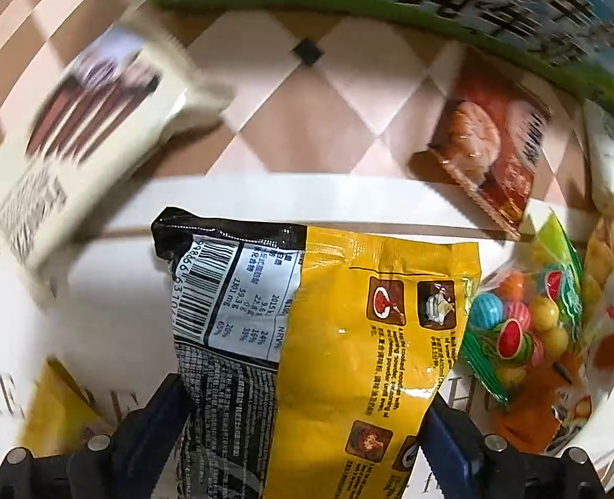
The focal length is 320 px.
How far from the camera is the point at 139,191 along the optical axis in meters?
0.13

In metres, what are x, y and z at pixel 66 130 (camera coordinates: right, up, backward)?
(-0.098, 0.054, -0.099)

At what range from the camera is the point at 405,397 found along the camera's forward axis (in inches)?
3.55

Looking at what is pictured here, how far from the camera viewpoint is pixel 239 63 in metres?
0.13

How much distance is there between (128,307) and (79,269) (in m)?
0.03

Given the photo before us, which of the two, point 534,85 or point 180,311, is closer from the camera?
point 180,311

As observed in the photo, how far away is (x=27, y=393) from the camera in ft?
0.39

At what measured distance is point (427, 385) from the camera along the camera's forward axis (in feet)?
0.30

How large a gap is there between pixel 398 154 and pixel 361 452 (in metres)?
0.13

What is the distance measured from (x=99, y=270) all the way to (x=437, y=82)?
196mm

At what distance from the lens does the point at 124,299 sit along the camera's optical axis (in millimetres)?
128

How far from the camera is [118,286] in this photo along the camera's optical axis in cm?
12.8

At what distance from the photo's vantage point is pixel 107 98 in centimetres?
10.1

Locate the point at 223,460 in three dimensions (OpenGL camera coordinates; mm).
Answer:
(-31, -76, -96)

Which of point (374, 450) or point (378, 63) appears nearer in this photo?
point (374, 450)

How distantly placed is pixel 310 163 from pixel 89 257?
0.360ft

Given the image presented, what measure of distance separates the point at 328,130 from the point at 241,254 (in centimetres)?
7.2

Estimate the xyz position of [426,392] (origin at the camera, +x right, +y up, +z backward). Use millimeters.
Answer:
(39, -45, -91)

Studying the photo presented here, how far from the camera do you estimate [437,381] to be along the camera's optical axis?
0.09 metres

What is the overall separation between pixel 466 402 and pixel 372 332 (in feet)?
0.36
